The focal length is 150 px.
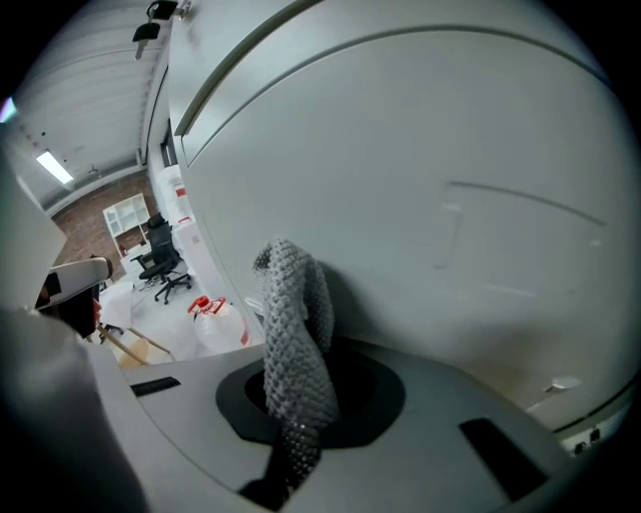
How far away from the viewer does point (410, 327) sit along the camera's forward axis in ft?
0.200

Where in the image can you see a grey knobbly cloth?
(295,342)

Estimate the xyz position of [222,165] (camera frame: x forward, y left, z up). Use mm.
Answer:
(72, 58, 56)

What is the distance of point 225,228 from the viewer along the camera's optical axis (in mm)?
104

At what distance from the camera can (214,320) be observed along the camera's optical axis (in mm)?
606

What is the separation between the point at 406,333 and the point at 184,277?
2582 mm

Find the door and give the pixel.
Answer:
[451,150]

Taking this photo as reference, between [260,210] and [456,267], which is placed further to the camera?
[260,210]

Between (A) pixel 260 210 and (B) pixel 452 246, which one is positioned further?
(A) pixel 260 210

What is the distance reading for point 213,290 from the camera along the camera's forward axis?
1.161 m

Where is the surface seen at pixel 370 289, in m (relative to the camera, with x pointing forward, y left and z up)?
(0.063, -0.021, -0.013)

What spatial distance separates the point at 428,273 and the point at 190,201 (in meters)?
0.203

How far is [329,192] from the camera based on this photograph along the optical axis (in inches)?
2.00

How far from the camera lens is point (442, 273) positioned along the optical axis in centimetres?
4.3

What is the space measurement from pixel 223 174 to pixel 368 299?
0.351ft

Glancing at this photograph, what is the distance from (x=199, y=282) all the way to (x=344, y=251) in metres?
1.479

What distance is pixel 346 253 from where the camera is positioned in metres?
0.060

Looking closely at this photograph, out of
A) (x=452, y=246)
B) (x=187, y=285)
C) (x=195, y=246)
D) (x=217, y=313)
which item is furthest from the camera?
(x=187, y=285)

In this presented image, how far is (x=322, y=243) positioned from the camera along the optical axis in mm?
64
